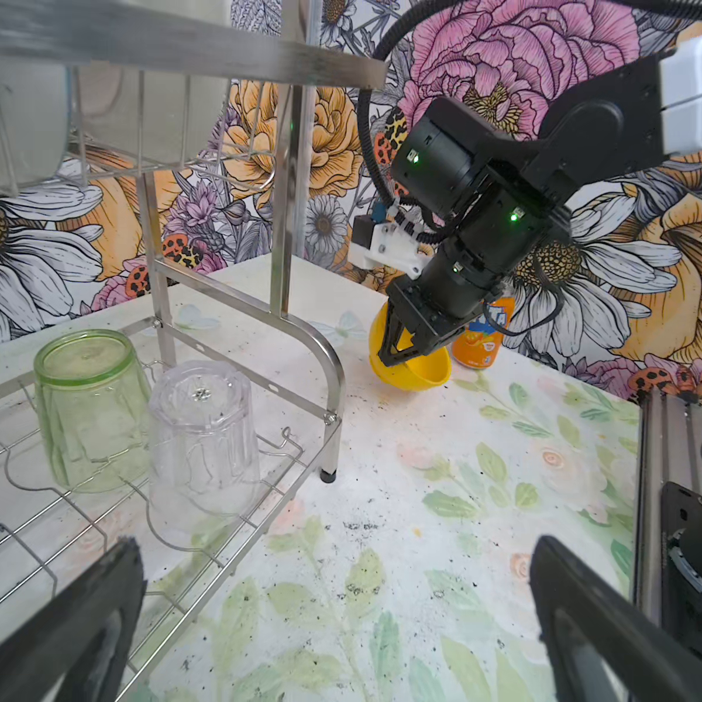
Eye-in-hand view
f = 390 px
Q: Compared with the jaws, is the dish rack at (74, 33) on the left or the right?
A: left
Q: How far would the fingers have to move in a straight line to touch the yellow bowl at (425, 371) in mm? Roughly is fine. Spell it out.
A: four hundred seven millimetres
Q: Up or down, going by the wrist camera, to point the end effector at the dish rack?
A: up
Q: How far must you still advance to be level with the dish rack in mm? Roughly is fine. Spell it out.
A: forty-three millimetres
